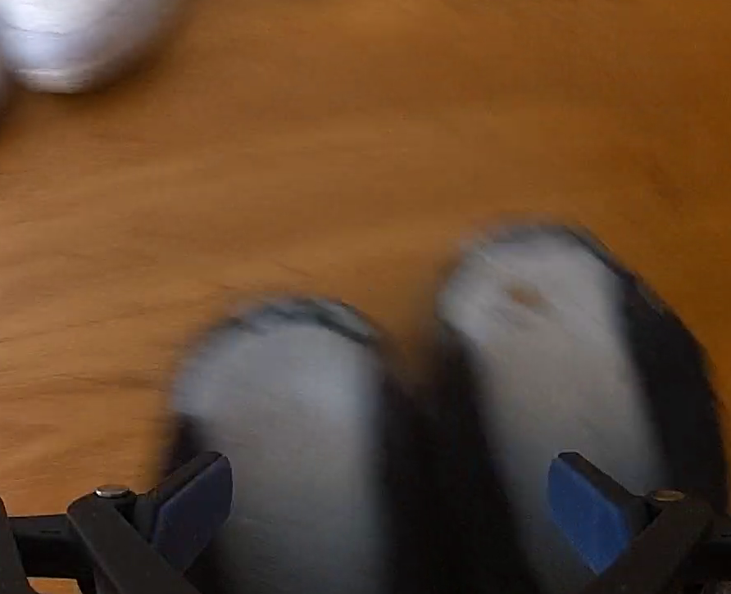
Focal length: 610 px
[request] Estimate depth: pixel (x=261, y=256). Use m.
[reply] approximately 0.211m
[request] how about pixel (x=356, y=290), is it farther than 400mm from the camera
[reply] no
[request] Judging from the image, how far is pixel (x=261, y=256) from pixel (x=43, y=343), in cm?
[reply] approximately 8.6cm
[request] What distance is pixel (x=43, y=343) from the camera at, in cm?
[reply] approximately 19.8cm
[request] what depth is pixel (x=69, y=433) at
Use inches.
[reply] approximately 7.4in
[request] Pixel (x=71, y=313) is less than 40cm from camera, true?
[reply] yes
